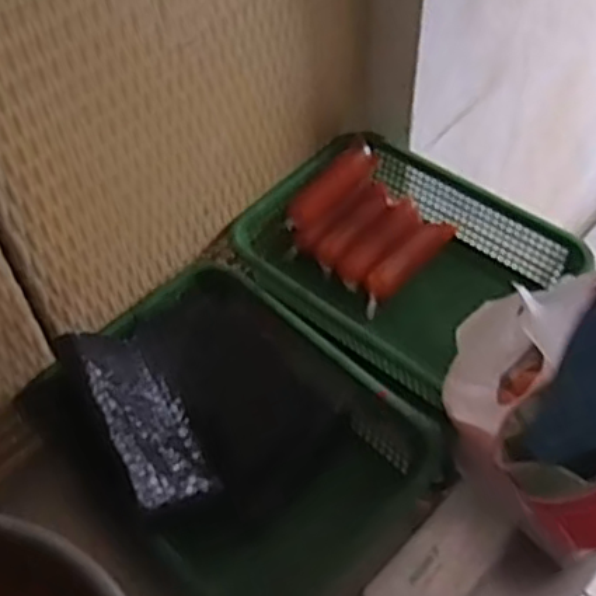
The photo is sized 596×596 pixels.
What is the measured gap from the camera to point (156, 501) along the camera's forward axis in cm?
68.9

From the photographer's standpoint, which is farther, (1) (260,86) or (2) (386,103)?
(2) (386,103)

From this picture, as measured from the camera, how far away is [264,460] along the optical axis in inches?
32.46

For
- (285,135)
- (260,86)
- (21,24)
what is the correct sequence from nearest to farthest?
1. (21,24)
2. (260,86)
3. (285,135)

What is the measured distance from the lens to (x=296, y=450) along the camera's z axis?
831mm

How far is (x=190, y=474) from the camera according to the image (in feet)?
2.386

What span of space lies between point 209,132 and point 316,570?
1.470 feet

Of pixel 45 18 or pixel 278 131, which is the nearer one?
pixel 45 18

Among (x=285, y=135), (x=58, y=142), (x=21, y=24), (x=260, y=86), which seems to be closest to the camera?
(x=21, y=24)

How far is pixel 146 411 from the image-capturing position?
2.447 ft

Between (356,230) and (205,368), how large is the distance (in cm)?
25.9

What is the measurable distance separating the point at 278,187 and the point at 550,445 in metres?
0.614

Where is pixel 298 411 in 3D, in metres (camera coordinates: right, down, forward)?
(0.000, 0.117, 0.843)

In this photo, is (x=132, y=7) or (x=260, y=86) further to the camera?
(x=260, y=86)

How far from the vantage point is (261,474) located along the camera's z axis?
82.0 centimetres

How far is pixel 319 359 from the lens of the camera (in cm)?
86.2

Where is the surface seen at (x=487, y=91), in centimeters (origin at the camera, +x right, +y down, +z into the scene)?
(26.4, -28.9, 114.1)

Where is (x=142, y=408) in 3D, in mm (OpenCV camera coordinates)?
(-143, 101, 743)

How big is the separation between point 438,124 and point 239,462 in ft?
1.717

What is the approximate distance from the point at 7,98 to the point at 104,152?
0.118 m

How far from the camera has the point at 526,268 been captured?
3.135 feet

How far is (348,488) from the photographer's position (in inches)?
32.22

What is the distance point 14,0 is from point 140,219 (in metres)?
0.270
